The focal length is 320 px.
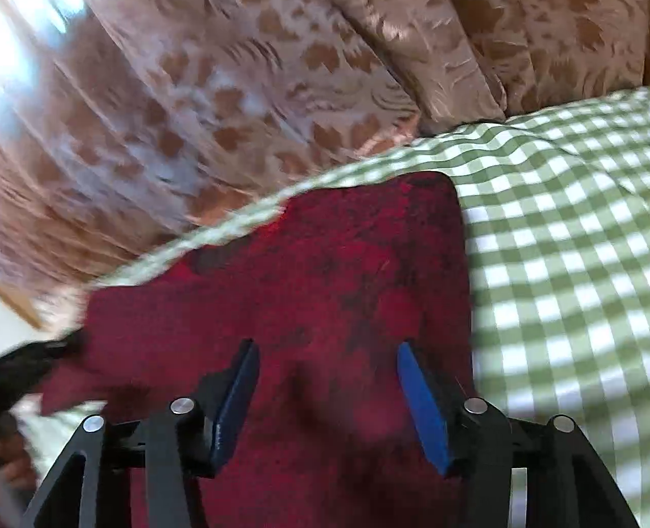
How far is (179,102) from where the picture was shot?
32.0 cm

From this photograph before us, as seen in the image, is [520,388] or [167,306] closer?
[520,388]

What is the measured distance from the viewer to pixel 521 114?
0.910 ft

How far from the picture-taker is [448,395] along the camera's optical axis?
8.1 centimetres

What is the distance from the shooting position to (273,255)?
268mm

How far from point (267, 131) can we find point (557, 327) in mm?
364

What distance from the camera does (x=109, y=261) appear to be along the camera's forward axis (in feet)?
1.869

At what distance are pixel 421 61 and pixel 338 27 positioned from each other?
88 mm

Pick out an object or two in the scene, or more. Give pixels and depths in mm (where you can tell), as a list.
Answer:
- sweater [329, 284]: 210 mm
- checked cloth [609, 284]

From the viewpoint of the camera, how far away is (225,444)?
2.81 inches

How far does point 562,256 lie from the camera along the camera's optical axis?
0.551 ft

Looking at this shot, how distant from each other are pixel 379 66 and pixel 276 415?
1.059ft

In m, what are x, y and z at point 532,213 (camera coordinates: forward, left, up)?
(0.198, -0.155, 0.038)

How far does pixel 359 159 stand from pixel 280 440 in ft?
1.130

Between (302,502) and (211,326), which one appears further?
(211,326)

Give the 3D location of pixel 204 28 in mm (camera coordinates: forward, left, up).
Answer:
(251, 130, 253)

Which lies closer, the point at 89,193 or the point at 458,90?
the point at 458,90

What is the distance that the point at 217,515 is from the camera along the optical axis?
133mm
